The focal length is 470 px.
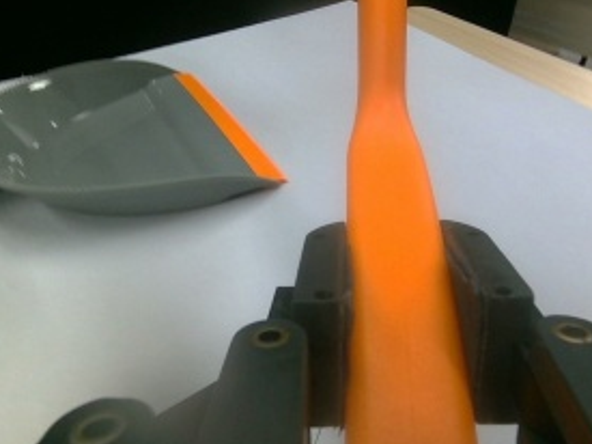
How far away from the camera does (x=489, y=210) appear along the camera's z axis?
24.0cm

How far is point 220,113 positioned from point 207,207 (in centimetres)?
10.0

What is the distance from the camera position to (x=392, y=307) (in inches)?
3.20

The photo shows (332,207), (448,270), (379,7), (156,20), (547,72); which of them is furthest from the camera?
(156,20)

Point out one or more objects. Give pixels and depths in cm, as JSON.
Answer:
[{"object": "brush handle", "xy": [401, 333], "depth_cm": 7.8}, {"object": "dustpan", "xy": [97, 139], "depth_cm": 33.0}]

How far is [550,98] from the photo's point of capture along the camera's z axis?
1.063 feet

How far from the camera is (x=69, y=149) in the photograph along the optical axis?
12.58 inches

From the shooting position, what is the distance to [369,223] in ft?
0.30

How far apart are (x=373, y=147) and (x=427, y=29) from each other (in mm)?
448

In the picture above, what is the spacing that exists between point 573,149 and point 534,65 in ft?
0.56

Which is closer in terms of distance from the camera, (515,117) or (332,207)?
(332,207)

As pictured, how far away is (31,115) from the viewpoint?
0.32 meters

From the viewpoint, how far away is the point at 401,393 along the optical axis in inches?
2.79

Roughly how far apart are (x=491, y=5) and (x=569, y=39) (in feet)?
1.24

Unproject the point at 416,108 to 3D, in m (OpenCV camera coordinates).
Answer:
(0.087, -0.081, 0.330)

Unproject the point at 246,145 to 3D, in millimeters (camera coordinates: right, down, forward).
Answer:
(-30, -48, 303)

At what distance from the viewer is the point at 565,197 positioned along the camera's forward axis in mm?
242

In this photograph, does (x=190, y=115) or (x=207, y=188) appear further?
(x=190, y=115)
